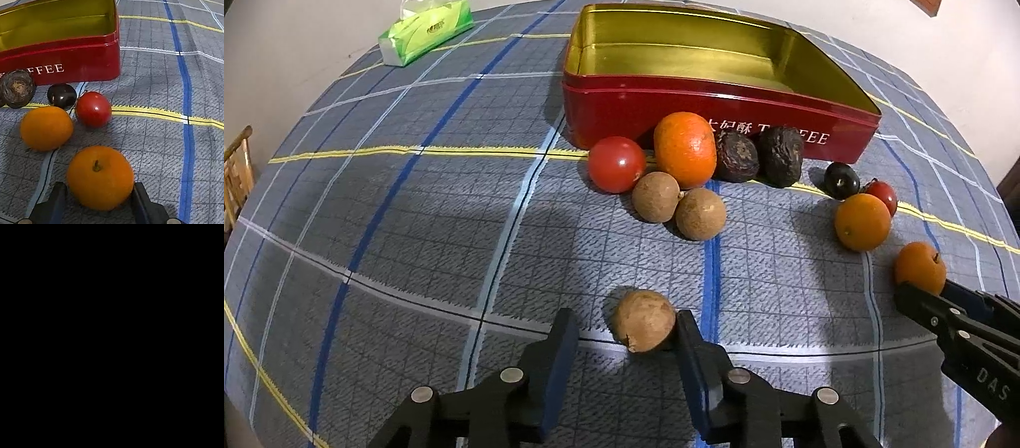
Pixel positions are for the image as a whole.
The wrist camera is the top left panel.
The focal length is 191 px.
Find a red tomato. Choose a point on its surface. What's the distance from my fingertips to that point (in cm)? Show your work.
Where the fingertips would meet: at (100, 191), depth ≈ 12.9 cm
Red tomato: at (93, 113), depth ≈ 14.3 cm
Forward = object depth - fingertip depth = 14.3 - 12.9 = 1.4 cm
Right of the fingertips ≈ -0.5 cm
Down from the fingertips ≈ -5.5 cm
Straight-line distance = sqrt(forward^2 + right^2 + down^2) = sqrt(1.4^2 + (-0.5)^2 + (-5.5)^2) = 5.7 cm
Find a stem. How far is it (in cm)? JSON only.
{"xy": [97, 167], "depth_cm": 10.6}
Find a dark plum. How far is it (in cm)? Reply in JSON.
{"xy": [61, 95], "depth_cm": 15.7}
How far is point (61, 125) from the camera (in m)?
0.133
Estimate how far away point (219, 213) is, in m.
0.110
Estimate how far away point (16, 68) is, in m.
0.174
